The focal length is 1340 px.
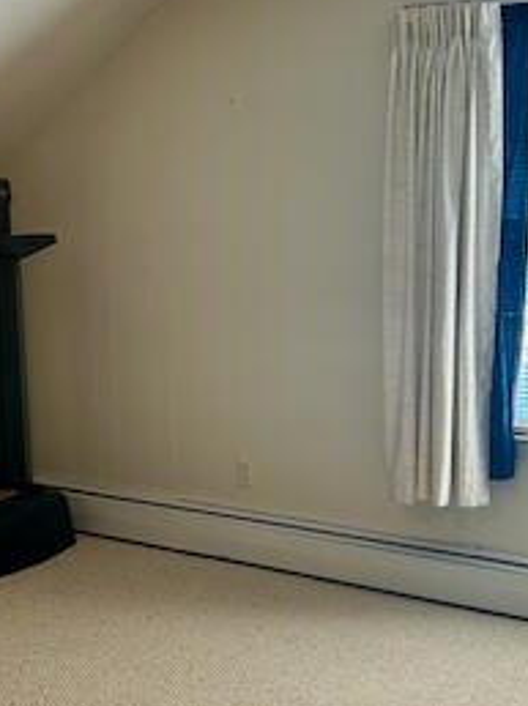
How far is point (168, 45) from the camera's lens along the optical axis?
4.98 m

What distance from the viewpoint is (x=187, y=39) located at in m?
4.93

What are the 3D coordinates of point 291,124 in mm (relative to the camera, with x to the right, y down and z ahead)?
(92, -802, 4737)

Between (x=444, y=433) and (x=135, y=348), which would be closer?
(x=444, y=433)

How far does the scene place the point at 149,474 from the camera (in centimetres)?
532

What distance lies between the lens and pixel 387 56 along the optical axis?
4.50 metres

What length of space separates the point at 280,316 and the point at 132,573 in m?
1.08

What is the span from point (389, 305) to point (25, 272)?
1.74m

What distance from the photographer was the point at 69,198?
209 inches

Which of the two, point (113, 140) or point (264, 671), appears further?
point (113, 140)

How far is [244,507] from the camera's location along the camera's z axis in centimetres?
507

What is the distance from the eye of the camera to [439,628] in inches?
169

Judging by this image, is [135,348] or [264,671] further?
[135,348]

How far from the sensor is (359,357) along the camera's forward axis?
4.71 meters

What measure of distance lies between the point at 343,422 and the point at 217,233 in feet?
2.77

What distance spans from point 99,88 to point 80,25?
407 mm

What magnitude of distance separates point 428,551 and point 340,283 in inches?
38.1

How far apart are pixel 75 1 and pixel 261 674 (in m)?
2.36

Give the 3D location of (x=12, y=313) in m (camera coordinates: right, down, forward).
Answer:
(-1.01, -0.16, 5.31)

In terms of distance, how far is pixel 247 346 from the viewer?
496cm

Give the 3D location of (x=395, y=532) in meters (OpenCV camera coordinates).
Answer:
(0.45, 0.62, 4.69)
